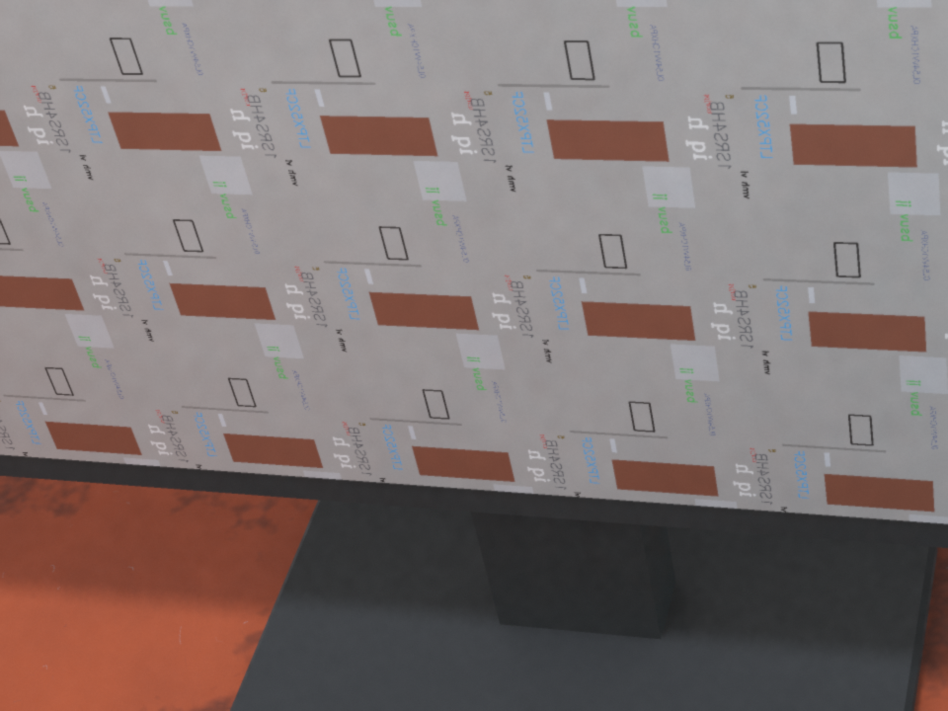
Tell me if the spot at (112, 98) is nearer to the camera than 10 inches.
no
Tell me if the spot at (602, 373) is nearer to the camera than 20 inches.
no
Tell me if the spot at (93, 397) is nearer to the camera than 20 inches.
no
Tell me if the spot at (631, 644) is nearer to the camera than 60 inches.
yes
